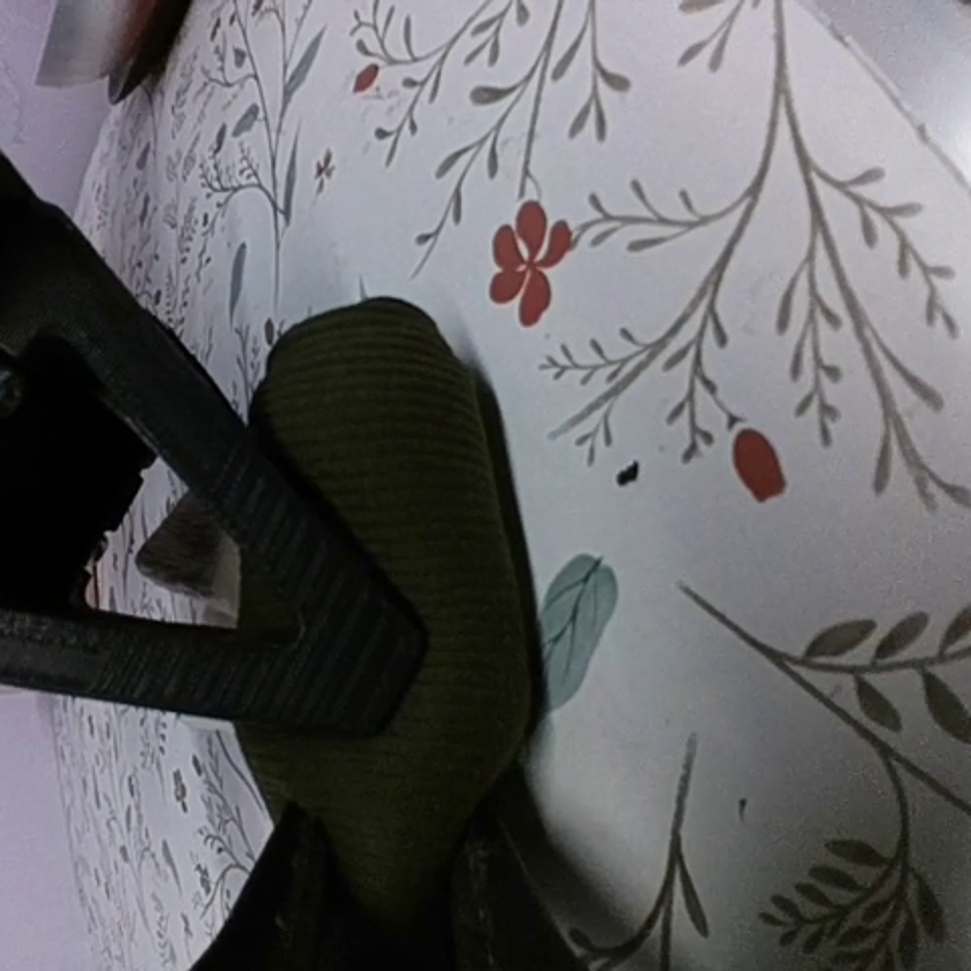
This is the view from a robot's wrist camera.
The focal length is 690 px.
### Estimate the left/right move needed to align the gripper with the ribbed olive cloth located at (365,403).
0.4cm to the left

### How far away along the pointing direction is the ribbed olive cloth from the gripper fingertips?
(A) 2.4cm
(B) 0.8cm
(C) 1.4cm
(D) 4.2cm
A

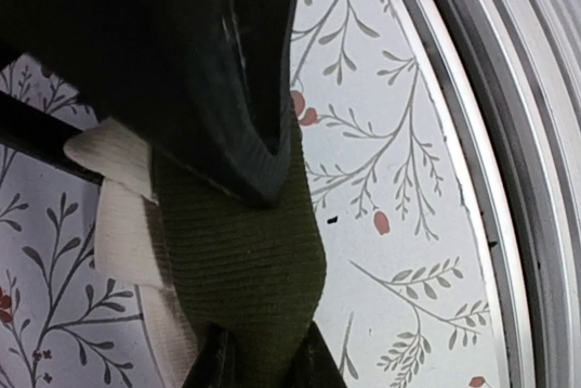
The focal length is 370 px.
### Estimate the left/right move needed to align the gripper with the ribbed olive cloth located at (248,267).
0.4cm to the left

